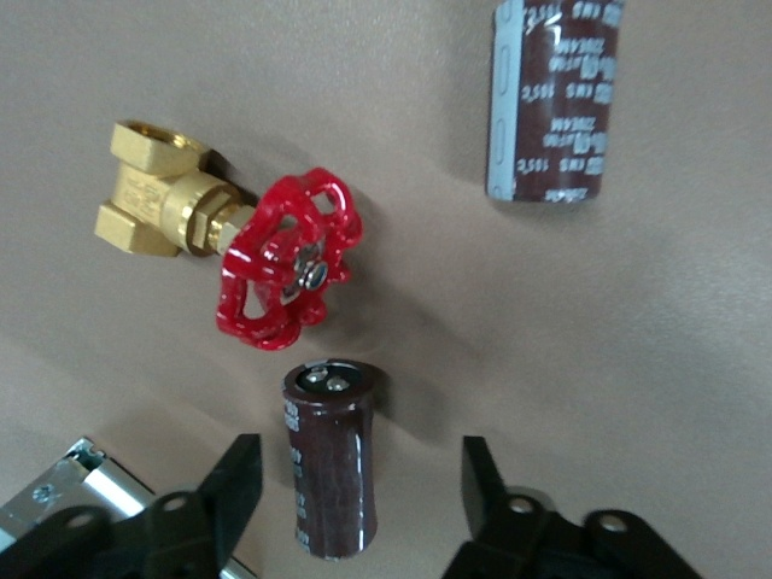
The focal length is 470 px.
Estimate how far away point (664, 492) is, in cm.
16.7
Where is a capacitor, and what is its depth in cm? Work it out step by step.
Pixel: (328, 392)
Opposite edges: (292, 460), (372, 458)
Size in the image = sqrt((372 - 292)**2 + (460 - 458)**2) = 80 px
Real size ~ 2.6 cm
Distance = focal length * real size / size in the image = 470 * 2.6 / 80 = 15.3 cm
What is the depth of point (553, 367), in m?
0.157
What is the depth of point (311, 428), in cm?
14.2
